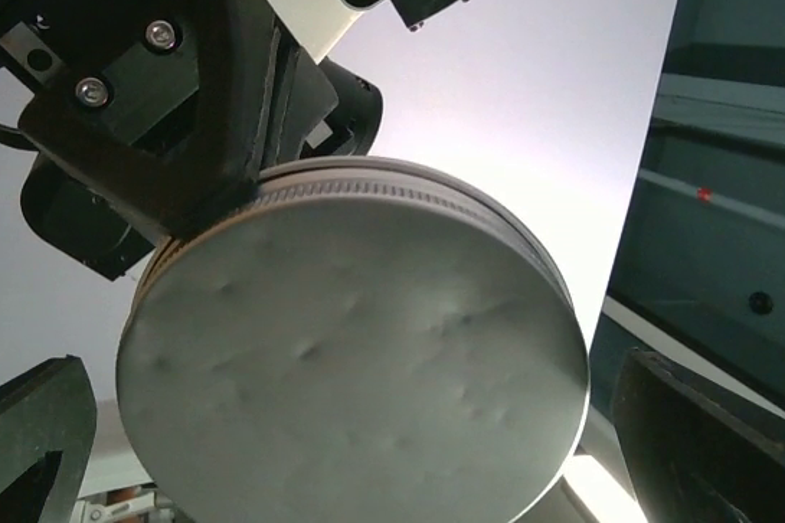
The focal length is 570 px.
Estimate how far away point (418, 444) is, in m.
0.10
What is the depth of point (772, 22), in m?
2.10
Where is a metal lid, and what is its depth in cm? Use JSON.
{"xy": [362, 350], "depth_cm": 9.3}
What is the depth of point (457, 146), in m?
0.77
